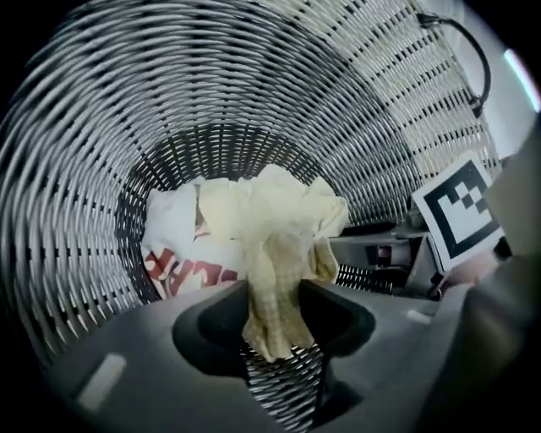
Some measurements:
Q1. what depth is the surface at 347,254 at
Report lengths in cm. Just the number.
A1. 13.5

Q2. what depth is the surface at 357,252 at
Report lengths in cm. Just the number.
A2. 12.3

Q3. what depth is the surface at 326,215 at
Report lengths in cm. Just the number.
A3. 15.1

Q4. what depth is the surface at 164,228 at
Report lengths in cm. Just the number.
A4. 11.5

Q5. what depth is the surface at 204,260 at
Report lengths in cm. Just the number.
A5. 13.1

